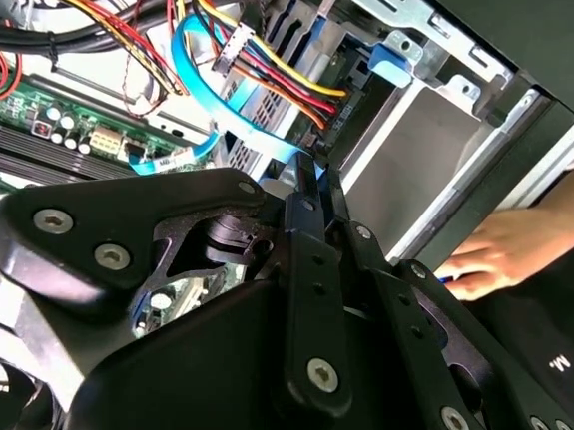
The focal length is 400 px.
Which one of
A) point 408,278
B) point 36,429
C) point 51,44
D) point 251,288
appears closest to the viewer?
point 251,288

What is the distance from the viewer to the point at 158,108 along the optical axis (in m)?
0.281

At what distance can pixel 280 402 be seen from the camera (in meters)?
0.062

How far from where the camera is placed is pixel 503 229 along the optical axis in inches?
16.54

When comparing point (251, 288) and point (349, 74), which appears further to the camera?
point (349, 74)

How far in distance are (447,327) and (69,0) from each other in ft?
0.725

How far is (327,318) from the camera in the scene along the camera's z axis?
0.077 meters

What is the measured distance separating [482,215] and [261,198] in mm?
126

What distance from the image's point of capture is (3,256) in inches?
2.60

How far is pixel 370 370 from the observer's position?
7.9 cm

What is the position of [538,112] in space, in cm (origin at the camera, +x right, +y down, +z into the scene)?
(10.5, -4.3, 16.3)

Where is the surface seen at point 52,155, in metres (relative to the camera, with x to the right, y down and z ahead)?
(-0.168, -0.043, 0.280)

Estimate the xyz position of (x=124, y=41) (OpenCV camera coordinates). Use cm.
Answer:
(-8.2, -8.8, 19.6)

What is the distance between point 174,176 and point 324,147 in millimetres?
84

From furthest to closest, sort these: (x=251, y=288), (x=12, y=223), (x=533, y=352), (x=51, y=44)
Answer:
1. (x=533, y=352)
2. (x=51, y=44)
3. (x=251, y=288)
4. (x=12, y=223)

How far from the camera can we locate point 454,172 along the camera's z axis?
18.3cm

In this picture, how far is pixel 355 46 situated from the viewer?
0.516ft

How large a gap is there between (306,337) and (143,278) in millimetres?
31

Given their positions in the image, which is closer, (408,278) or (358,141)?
(408,278)

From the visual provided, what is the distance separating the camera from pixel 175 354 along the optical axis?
0.064 m

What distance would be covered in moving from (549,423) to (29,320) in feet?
0.344

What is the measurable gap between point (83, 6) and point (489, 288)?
0.432 metres

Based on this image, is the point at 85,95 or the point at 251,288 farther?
the point at 85,95
